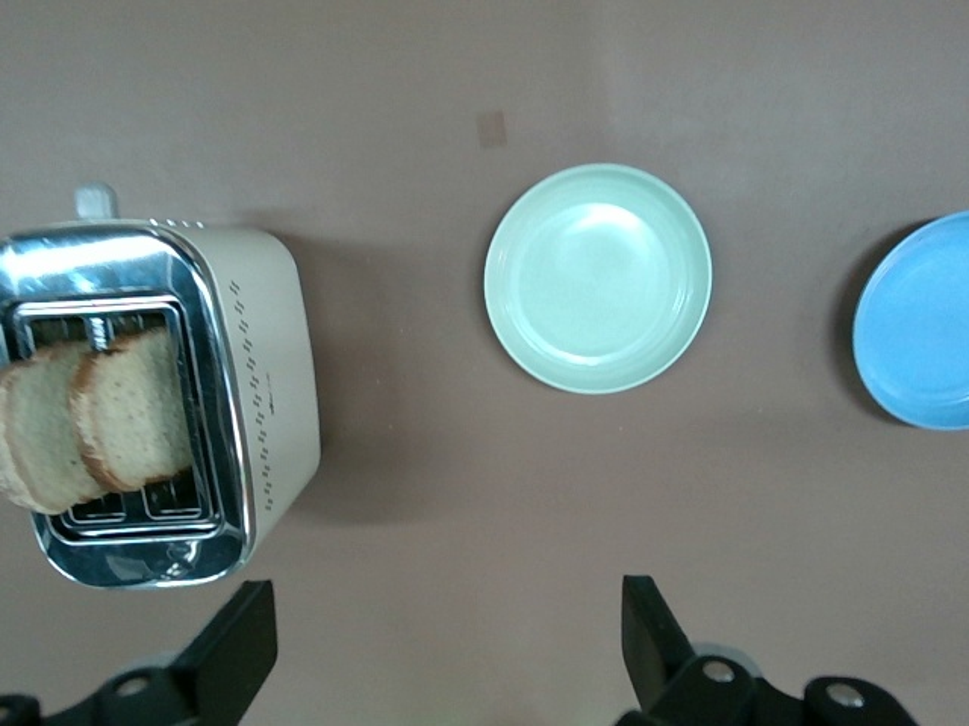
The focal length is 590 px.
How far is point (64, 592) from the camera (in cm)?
60.6
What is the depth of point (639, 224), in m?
0.52
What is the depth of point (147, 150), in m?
0.51
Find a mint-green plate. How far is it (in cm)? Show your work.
Position in the image: (597, 268)
Edges: (598, 165), (598, 392)
Apparent size = 392 − 165 = 227 px
Actual size ≈ 19.9 cm
Depth = focal length × actual size / apparent size = 590 × 19.9 / 227 = 51.7 cm
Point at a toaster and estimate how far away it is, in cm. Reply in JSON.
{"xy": [96, 279], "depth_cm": 35.7}
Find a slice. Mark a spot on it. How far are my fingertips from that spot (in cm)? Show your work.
Where the fingertips would meet: at (452, 590), depth ≈ 16.4 cm
Slice: at (126, 394), depth ≈ 35.6 cm
Ahead = object depth − fingertip depth = 35.6 − 16.4 = 19.2 cm
Right of the fingertips ≈ -21.1 cm
Down from the fingertips ≈ -4.7 cm
Distance = √(ahead² + right² + down²) = √(19.2² + (-21.1)² + (-4.7)²) = 28.9 cm
